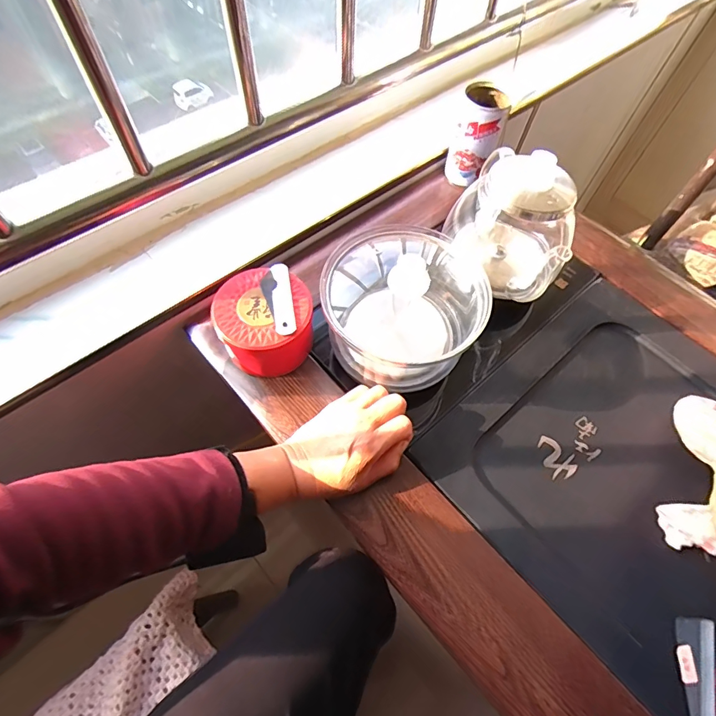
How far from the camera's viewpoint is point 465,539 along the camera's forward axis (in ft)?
1.342

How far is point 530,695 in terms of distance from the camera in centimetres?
35.1

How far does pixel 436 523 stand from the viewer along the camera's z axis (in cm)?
41.3

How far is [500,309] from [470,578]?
0.328 metres

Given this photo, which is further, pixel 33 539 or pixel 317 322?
pixel 317 322

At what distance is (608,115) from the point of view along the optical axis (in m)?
1.064

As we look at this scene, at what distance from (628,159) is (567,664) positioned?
4.877 ft

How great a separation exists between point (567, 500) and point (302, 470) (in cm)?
27.1

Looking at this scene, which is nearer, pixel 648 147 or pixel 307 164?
pixel 307 164

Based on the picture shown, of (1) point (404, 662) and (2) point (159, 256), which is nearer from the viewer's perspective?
(2) point (159, 256)

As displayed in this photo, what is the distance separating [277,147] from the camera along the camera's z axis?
0.584m

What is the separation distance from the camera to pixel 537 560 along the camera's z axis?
0.400 metres

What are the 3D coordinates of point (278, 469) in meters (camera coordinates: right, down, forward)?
(-0.070, 0.099, 0.382)

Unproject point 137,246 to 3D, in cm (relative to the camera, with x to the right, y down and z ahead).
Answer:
(-27.2, -13.8, 53.2)

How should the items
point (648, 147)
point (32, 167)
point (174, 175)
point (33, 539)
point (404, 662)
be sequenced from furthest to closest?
point (648, 147) > point (404, 662) > point (32, 167) > point (174, 175) > point (33, 539)

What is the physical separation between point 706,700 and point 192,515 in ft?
1.276

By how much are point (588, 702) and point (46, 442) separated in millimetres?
601

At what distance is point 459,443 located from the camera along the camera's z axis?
1.484ft

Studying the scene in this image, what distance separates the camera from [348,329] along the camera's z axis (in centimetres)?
47.6

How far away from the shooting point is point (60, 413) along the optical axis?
493mm

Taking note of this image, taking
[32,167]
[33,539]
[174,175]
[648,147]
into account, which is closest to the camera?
[33,539]

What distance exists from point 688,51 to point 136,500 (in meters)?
1.537

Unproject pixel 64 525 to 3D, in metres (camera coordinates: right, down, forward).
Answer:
(-0.184, 0.105, 0.271)
